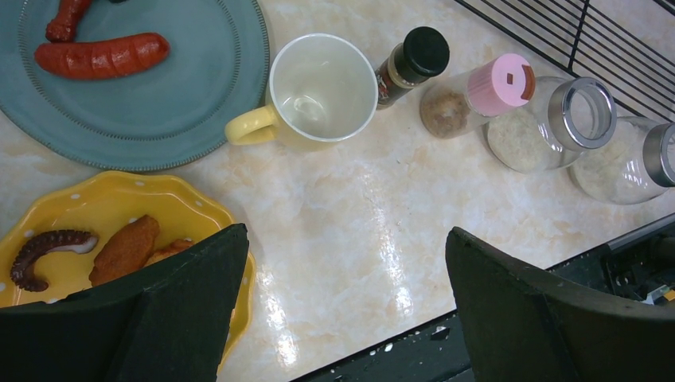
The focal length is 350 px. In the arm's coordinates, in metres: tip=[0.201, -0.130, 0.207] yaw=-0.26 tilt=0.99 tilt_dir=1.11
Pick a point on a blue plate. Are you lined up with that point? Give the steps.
Blue plate: pixel (199, 111)
Going straight down, the gripper lands at: (286, 228)
Offset right in the image ≈ -0.082 m
Offset up in the image ≈ 0.106 m
Image right, in the arm's axes = (cos(yaw), sin(yaw)) = (cos(-0.26), sin(-0.26)) = (0.966, -0.257)
Image up, in the arm's axes = (-sin(yaw), cos(yaw)) = (0.257, 0.966)
Move = offset right * image right + offset up * image up = -0.082 * (0.966, -0.257) + 0.106 * (0.257, 0.966) = (-0.052, 0.123) m
Goal = tip + move = (0.201, -0.130) + (-0.052, 0.123) = (0.149, -0.007) m
Length of the move = sqrt((-0.052)^2 + 0.123^2) = 0.134 m
Lined up (within 0.02 m)? 0.134 >= 0.02, so no
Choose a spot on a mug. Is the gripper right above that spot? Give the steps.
Mug: pixel (322, 87)
Going straight down, the gripper lands at: (286, 228)
Offset right in the image ≈ 0.026 m
Offset up in the image ≈ 0.129 m
Image right, in the arm's axes = (cos(yaw), sin(yaw)) = (cos(-0.26), sin(-0.26)) = (0.966, -0.257)
Image up, in the arm's axes = (-sin(yaw), cos(yaw)) = (0.257, 0.966)
Move = offset right * image right + offset up * image up = 0.026 * (0.966, -0.257) + 0.129 * (0.257, 0.966) = (0.058, 0.118) m
Goal = tip + move = (0.201, -0.130) + (0.058, 0.118) = (0.259, -0.012) m
Length of the move = sqrt(0.058^2 + 0.118^2) = 0.131 m
Lined up (within 0.02 m)? 0.131 >= 0.02, so no
